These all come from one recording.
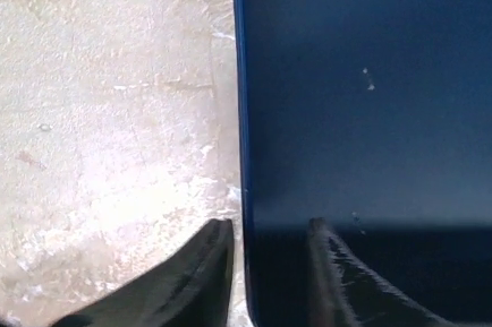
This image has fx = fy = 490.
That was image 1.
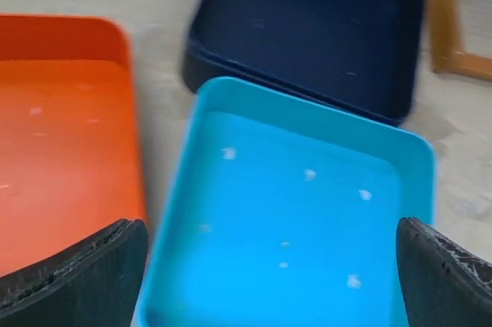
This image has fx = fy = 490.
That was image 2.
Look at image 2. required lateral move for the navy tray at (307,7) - right
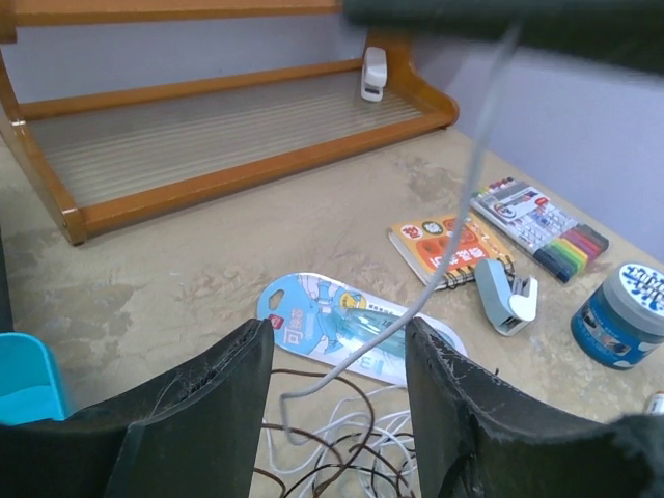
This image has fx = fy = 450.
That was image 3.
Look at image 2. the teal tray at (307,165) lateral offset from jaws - right by 1.8 centimetres
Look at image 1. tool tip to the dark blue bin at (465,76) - 10.8 centimetres
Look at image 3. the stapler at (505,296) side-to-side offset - right by 12.9 centimetres
